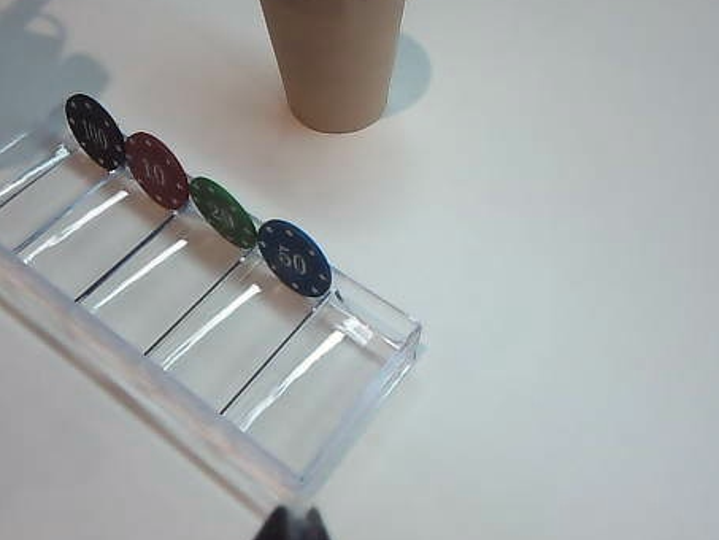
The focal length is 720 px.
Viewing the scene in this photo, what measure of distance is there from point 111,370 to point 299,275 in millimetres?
84

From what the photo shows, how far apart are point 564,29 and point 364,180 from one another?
0.517 feet

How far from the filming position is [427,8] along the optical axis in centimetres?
41.5

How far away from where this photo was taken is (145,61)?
394 mm

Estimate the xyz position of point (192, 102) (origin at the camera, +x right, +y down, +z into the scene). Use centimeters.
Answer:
(-8.8, -8.8, 37.6)

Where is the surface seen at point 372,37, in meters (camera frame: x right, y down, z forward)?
(0.006, -0.101, 0.310)

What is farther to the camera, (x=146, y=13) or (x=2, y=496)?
(x=146, y=13)

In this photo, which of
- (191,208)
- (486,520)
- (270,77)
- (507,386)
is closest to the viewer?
(486,520)

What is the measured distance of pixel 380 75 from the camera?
1.107 ft

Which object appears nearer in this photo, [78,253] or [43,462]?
[43,462]

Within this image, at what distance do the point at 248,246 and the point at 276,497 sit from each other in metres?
0.106

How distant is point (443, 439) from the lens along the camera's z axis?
0.278 meters

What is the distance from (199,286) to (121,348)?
0.133ft

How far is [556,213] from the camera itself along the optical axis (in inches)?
13.14

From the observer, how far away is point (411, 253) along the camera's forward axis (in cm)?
32.3

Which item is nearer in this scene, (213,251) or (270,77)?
(213,251)

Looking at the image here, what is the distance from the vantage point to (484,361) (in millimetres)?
295

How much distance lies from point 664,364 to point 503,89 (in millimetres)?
165

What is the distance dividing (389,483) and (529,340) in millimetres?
82

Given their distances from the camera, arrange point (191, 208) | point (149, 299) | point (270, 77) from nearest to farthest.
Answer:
point (149, 299)
point (191, 208)
point (270, 77)

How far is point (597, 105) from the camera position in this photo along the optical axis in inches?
14.60

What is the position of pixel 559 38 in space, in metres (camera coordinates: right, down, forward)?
(0.112, -0.130, 0.399)

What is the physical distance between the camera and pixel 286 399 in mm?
286
